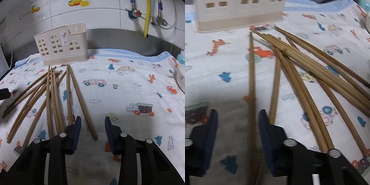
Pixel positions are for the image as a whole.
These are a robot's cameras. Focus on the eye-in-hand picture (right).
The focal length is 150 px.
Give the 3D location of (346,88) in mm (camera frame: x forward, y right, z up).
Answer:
(220, 108, 3)

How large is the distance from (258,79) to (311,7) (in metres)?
0.38

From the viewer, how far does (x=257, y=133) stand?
0.15m

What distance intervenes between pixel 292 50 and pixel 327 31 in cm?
17.2

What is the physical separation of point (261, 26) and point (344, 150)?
26.0 cm

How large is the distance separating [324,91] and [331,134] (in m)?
0.07

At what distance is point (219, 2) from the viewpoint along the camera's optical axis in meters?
0.20

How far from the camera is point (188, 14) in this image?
254 millimetres

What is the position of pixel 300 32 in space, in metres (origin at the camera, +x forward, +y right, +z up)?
(0.302, 0.053, 0.124)

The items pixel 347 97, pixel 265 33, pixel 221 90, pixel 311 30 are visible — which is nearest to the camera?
pixel 221 90

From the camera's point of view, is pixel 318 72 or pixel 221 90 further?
pixel 318 72

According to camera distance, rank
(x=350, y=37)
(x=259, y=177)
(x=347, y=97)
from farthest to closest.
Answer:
(x=350, y=37)
(x=347, y=97)
(x=259, y=177)

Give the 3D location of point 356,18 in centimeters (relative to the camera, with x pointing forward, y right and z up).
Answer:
(47.5, 31.9, 25.8)

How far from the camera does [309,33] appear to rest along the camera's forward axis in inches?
12.10

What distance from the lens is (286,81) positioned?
20.6cm

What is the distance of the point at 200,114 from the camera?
0.480ft

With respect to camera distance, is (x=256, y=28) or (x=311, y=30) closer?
(x=256, y=28)

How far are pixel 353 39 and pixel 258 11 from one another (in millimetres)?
264

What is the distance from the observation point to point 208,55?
20.0 cm

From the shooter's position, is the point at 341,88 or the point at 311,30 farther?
the point at 311,30

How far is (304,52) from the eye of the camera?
0.843ft

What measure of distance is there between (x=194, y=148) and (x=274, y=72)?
0.521ft

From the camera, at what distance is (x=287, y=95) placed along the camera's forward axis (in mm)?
192
